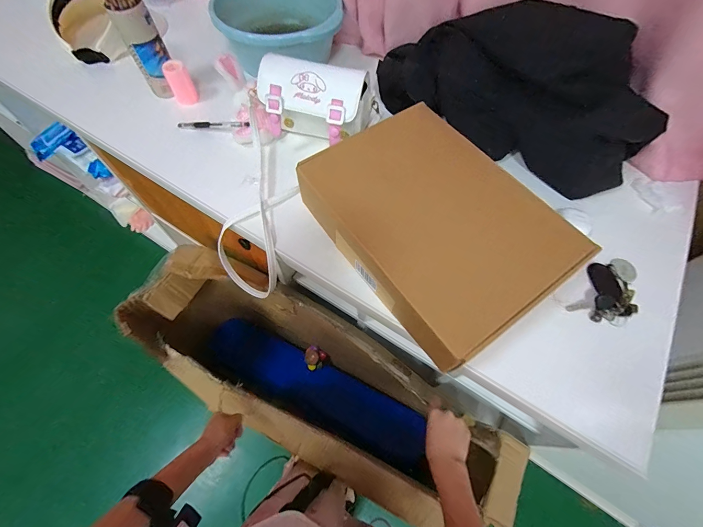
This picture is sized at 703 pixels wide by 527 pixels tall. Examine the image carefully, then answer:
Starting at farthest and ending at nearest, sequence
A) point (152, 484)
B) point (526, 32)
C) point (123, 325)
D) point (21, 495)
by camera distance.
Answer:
point (21, 495)
point (123, 325)
point (526, 32)
point (152, 484)

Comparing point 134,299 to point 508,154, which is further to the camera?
point 134,299

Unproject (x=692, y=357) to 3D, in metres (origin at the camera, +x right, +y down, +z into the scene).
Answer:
(0.563, 0.155, 0.529)

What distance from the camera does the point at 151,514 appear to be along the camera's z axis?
0.38 m

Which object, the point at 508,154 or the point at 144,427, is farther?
the point at 144,427

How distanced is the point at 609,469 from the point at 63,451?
1766 millimetres

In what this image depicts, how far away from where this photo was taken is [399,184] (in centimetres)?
55.3

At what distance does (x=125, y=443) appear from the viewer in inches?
36.37

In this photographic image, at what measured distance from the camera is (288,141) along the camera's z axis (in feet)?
2.10

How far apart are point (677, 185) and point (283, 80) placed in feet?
2.43

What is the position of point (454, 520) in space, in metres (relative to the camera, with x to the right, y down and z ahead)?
(0.125, 0.311, 0.386)

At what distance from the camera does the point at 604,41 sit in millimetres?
495

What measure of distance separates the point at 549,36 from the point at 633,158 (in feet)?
0.89

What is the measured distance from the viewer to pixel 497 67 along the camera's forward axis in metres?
0.59

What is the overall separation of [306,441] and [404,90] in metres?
0.72

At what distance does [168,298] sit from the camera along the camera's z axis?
76.4cm

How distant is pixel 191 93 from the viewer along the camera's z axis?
0.69m

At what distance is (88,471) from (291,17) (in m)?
1.30

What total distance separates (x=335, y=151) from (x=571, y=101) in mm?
410

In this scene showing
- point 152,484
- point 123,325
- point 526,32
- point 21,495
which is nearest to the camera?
point 152,484

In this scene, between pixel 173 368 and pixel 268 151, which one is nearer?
pixel 268 151

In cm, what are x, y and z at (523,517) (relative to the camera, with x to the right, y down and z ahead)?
(63.4, 93.4, 117.7)

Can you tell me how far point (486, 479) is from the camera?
56.1 cm
